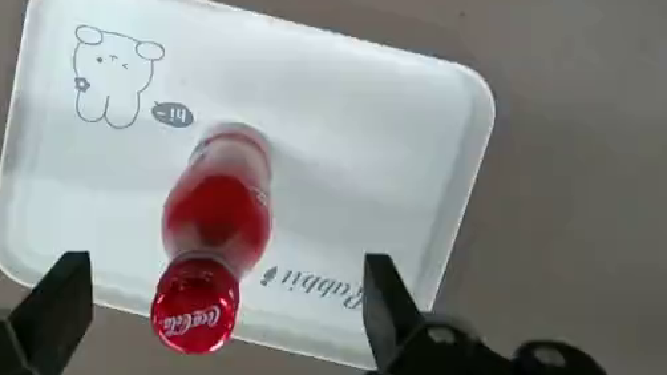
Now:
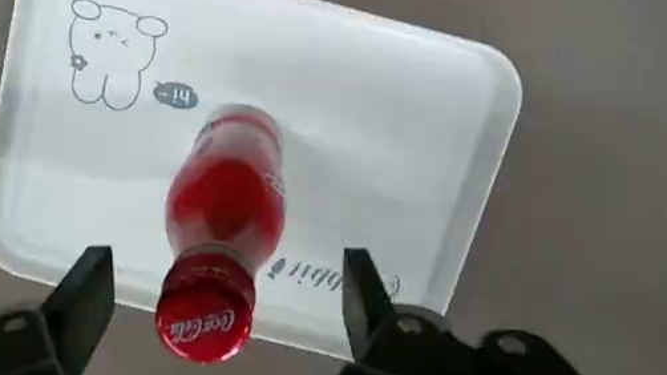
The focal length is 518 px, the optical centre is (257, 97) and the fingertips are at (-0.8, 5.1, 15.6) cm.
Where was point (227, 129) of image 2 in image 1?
[219, 146]
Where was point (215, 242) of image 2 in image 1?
[205, 249]
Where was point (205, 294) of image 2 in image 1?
[194, 294]
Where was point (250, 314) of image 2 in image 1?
[233, 312]
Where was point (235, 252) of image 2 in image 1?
[222, 257]
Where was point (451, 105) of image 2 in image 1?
[430, 121]
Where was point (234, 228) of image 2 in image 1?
[222, 236]
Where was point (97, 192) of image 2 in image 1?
[99, 203]
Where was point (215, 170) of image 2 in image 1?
[207, 184]
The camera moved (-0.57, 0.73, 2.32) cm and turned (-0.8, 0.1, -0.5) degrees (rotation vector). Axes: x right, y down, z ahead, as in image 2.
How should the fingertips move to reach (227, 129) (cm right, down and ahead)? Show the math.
Same point in image 1: (219, 146)
Lens distortion: small
Without the rotation = (219, 146) rotated by (0.8, -0.1, 0.5) degrees = (218, 138)
Parallax in x = 218 - 227 = -9 px, too small to triangulate
Depth by eye ≈ 27.3 cm
Right of the camera = (x - centre x) · depth / focal length = (227 - 257) · 27.3 / 518 = -1.6 cm
Down from the camera = (y - centre y) · depth / focal length = (129 - 97) · 27.3 / 518 = 1.7 cm
Offset = (right, down, depth) - fingertips = (-1.6, 1.7, 27.3) - (-0.8, 5.1, 15.6) = (-0.8, -3.4, 11.7) cm
Would the fingertips close on that exact spot? no
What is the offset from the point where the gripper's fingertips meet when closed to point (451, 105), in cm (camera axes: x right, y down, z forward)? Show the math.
Same point in image 1: (430, 121)
Lens distortion: small
Without the rotation = (430, 121) rotated by (0.8, -0.1, 0.5) degrees = (429, 115)
Parallax in x = 429 - 451 = -22 px
Pixels from centre = 429 - 257 = 172 px
Depth = (focal length · move right - pixels from centre · move ahead) / parallax = (518 · (-0.57) - 172 · 2.32) / (-22) = (-295.26 - 399.04) / (-22) = -694.3 / (-22) = 31.6 cm
Right of the camera = (x - centre x) · depth / focal length = (451 - 257) · 31.6 / 518 = 11.8 cm
Down from the camera = (y - centre y) · depth / focal length = (105 - 97) · 31.6 / 518 = 0.5 cm
Offset = (right, down, depth) - fingertips = (11.8, 0.5, 31.6) - (-0.8, 5.1, 15.6) = (12.6, -4.6, 16.0) cm
Would the fingertips close on that exact spot? no
